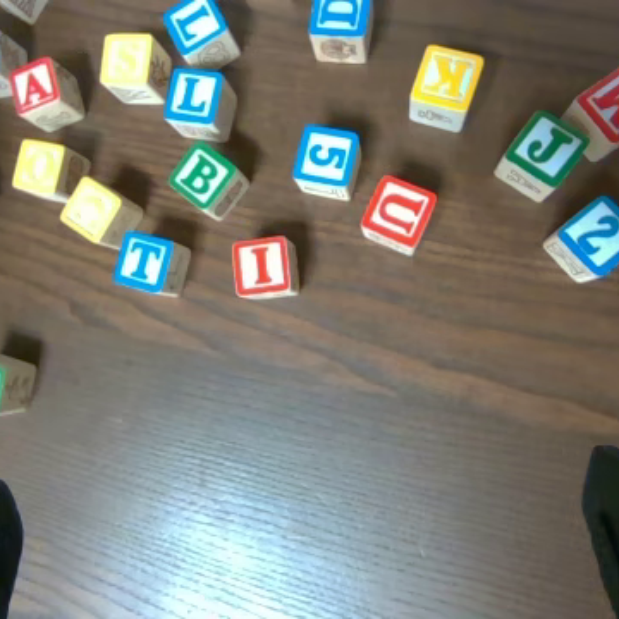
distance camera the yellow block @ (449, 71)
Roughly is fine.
The depth is 28 cm.

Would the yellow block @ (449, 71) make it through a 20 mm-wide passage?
no

